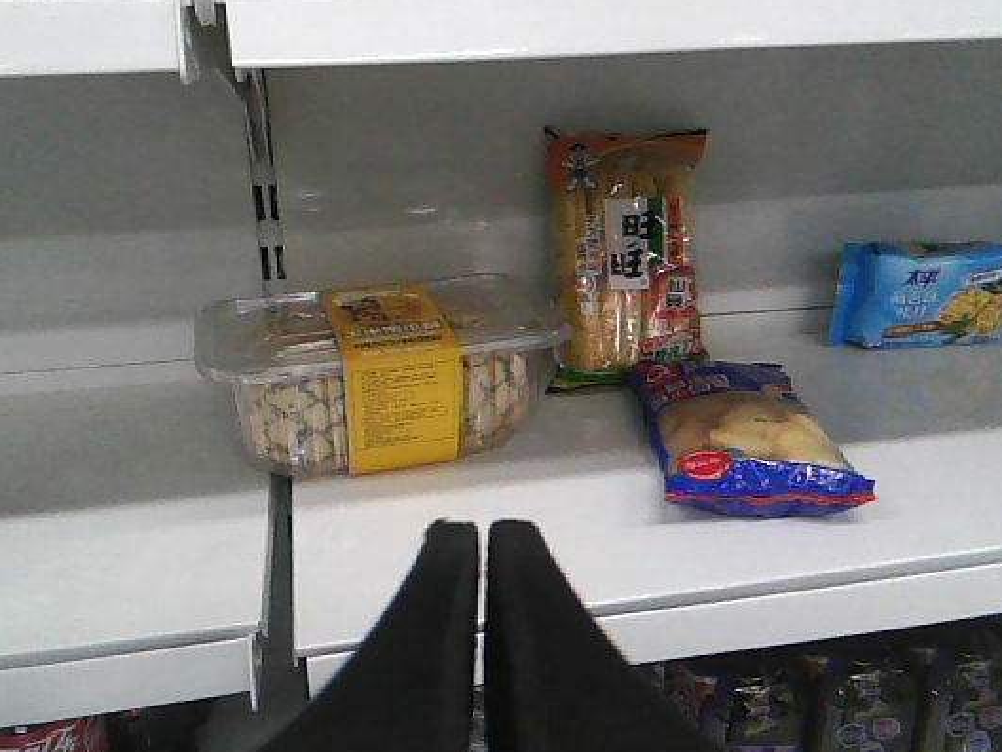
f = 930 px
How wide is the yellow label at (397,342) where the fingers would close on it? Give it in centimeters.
7.3 cm.
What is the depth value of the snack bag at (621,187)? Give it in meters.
0.734 m.
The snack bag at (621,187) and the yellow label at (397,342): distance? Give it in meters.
0.248 m.
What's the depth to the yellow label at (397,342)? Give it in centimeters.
59.4 cm.
